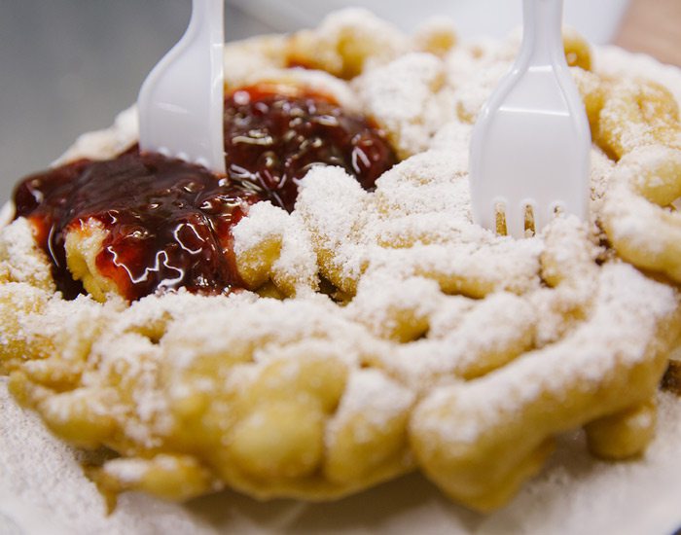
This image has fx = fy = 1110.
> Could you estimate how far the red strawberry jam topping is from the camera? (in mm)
243 millimeters.
